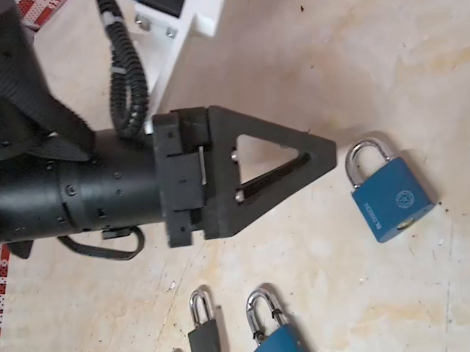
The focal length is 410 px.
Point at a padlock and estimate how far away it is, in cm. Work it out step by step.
Position in the image: (393, 201)
Edge pixels: (356, 202), (408, 167)
Size in the image = √((408 - 356)² + (202 - 167)²) = 63 px
Physical size ≈ 3.6 cm
Distance from the camera = focal length · physical size / size in the image = 410 · 3.6 / 63 = 23.4 cm
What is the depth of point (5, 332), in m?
0.710
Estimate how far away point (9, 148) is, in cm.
19.7
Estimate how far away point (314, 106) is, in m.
0.311
